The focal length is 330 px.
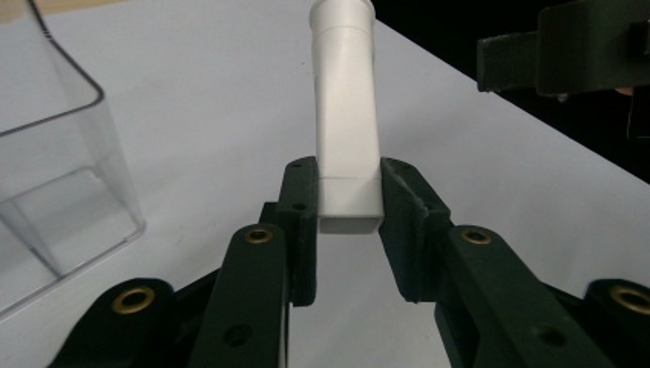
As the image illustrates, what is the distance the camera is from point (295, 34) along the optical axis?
13.28 inches

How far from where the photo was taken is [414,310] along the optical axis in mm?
181

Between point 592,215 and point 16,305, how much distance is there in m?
0.375

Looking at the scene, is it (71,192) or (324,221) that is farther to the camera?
(71,192)

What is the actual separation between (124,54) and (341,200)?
10.01 inches

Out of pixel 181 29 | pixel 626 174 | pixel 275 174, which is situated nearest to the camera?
pixel 275 174

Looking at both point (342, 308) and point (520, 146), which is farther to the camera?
point (520, 146)

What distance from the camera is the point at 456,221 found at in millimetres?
230

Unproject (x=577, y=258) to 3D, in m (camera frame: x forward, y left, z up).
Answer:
(0.235, -0.179, -0.053)

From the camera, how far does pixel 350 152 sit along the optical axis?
92mm

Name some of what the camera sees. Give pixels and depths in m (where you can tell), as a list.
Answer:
- clear box [54, 175]
- white tube [348, 129]: 0.094 m

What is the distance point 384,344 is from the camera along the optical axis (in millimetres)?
166

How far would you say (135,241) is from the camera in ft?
0.557

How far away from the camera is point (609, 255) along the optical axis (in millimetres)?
245

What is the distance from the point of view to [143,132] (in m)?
0.214

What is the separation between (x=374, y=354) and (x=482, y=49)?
0.496 ft

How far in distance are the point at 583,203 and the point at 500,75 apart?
0.653 feet

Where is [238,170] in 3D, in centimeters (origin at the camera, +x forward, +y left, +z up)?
(21.3, 5.6, 0.9)
